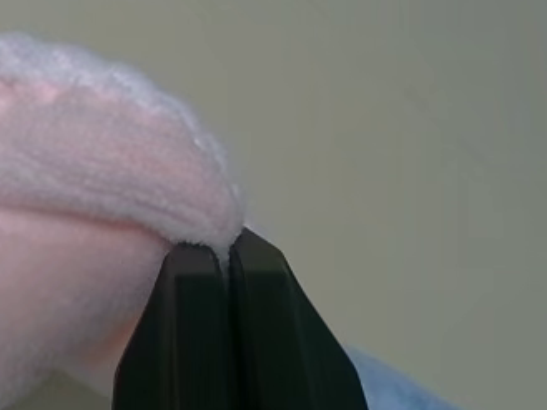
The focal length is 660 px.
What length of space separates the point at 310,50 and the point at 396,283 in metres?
0.11

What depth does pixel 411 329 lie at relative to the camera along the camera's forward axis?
269 millimetres

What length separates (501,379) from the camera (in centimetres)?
29.1

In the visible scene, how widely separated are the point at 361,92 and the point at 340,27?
0.109ft

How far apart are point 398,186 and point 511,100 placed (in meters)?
0.11

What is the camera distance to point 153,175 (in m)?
0.13

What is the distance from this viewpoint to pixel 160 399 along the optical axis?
3.28 inches

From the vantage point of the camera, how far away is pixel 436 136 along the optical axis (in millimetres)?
325

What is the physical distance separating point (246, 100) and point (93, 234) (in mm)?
140

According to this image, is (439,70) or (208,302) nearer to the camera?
(208,302)

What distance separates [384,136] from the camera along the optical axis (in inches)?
11.94

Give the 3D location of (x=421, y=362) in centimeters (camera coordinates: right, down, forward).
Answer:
(5.6, 6.1, 26.5)

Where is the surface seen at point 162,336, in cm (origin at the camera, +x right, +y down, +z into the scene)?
(-1.6, 1.9, 9.4)

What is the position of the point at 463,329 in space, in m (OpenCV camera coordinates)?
(0.078, 0.052, 0.288)

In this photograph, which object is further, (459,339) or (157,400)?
(459,339)

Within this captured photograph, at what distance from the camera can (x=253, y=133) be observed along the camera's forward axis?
25.8cm

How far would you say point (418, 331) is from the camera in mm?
271

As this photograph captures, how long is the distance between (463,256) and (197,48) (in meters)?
0.15

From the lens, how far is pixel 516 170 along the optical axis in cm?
35.3

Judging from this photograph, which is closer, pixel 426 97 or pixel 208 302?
pixel 208 302

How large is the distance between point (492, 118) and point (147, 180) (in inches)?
10.53
